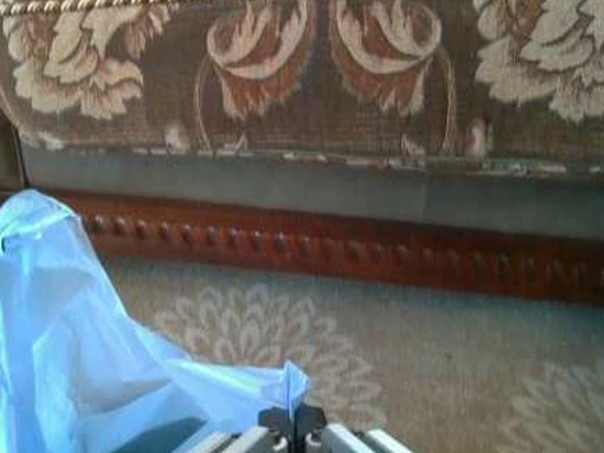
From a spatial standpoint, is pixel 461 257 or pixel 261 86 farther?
pixel 461 257

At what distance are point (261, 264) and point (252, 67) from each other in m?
0.274

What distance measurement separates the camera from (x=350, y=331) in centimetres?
80.6

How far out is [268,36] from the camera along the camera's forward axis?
1.878ft

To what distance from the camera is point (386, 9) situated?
0.562m

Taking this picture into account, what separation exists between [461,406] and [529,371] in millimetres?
144

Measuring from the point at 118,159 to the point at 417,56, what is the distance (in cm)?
46.6

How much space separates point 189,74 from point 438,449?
0.514 metres

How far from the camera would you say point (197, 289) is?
85.8 centimetres

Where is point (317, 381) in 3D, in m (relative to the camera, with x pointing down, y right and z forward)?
(0.186, 0.023, 0.720)

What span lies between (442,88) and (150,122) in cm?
37.5

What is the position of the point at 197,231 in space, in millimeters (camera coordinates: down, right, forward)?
(6, -176, 755)

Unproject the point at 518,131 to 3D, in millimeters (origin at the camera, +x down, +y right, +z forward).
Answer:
(-86, 262, 587)

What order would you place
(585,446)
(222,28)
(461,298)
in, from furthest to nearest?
(461,298) > (585,446) > (222,28)

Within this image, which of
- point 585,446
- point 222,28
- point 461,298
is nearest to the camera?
point 222,28

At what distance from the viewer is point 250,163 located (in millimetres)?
716

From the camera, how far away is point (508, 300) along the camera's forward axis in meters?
0.887

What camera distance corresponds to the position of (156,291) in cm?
84.6

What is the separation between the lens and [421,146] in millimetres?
596

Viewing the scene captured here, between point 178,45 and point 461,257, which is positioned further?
point 461,257

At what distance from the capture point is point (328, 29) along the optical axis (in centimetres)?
56.8

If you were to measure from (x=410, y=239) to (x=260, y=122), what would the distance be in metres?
0.294

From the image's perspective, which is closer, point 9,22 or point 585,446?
point 9,22
